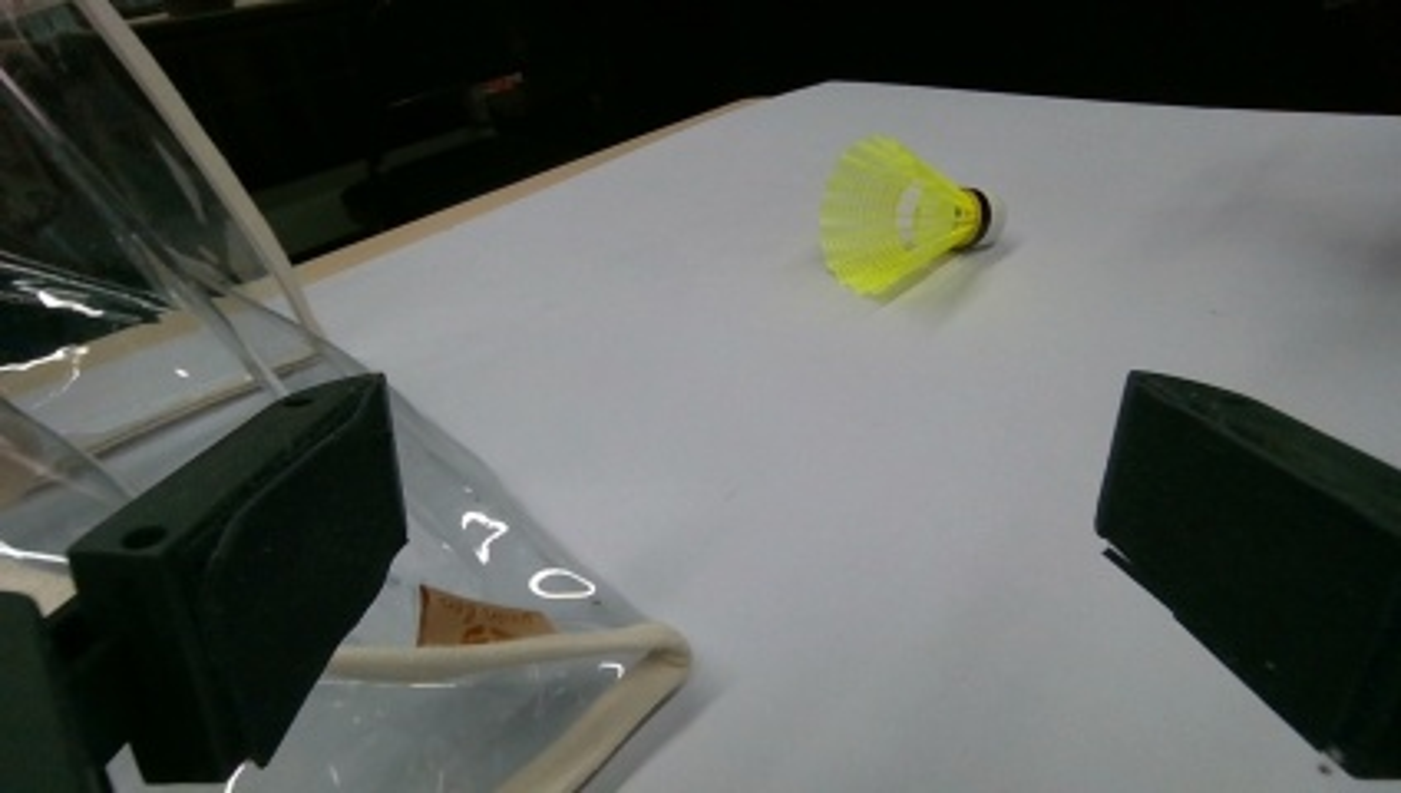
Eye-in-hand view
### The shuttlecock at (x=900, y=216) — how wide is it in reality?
6.0 centimeters.

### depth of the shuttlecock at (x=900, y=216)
32.6 centimeters.

